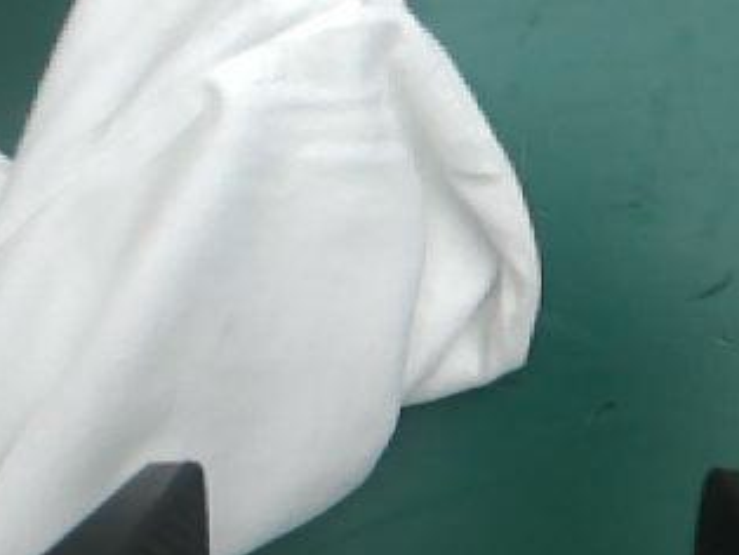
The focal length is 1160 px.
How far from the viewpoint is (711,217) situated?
0.728 ft

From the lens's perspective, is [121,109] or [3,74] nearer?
[121,109]

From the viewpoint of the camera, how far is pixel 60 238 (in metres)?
0.189

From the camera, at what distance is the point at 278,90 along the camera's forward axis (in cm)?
18.3

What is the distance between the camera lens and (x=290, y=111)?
186 millimetres

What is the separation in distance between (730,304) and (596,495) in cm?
4.5

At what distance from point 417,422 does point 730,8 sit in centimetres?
10.1

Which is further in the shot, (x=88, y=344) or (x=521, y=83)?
(x=521, y=83)

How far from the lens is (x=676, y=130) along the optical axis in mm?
222

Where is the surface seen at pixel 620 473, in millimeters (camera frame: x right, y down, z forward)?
(49, 38, 226)

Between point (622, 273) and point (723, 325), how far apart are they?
22 mm

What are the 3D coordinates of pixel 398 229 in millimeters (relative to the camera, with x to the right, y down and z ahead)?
(5, -8, 203)

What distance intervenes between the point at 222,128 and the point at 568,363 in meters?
0.087

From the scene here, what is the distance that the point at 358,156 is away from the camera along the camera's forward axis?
0.199 meters

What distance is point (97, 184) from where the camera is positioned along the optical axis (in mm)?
186

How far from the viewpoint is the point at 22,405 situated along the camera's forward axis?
0.629ft

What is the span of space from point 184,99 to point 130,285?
0.099ft

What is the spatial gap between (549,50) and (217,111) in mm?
77

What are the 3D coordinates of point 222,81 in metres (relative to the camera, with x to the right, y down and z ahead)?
(-0.023, -0.030, 0.179)

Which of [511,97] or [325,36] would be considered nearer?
[325,36]

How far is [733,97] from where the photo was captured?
8.69 inches
